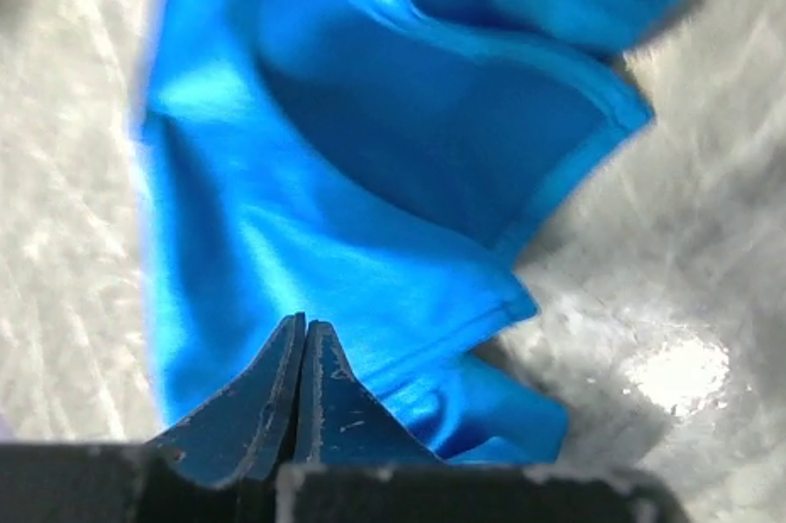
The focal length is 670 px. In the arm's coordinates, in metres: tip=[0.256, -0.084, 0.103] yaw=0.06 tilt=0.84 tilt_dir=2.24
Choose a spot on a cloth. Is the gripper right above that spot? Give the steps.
Cloth: pixel (381, 87)
Spot straight below the gripper: (414, 279)
Error right in the picture ≈ 0.001 m
Error up in the picture ≈ 0.053 m
Picture right, in the arm's axes = (cos(yaw), sin(yaw)) = (cos(0.06), sin(0.06)) = (0.998, 0.060)
Picture up, in the arm's axes = (-sin(yaw), cos(yaw)) = (-0.060, 0.998)
Move = error right · picture right + error up · picture up = 0.001 · (0.998, 0.060) + 0.053 · (-0.060, 0.998) = (-0.002, 0.053) m
Target = tip + move = (0.256, -0.084) + (-0.002, 0.053) = (0.254, -0.031) m
Distance to move = √((-0.002)² + 0.053²) = 0.053 m
Lined up (within 0.02 m)? 0.053 ≥ 0.02, so no
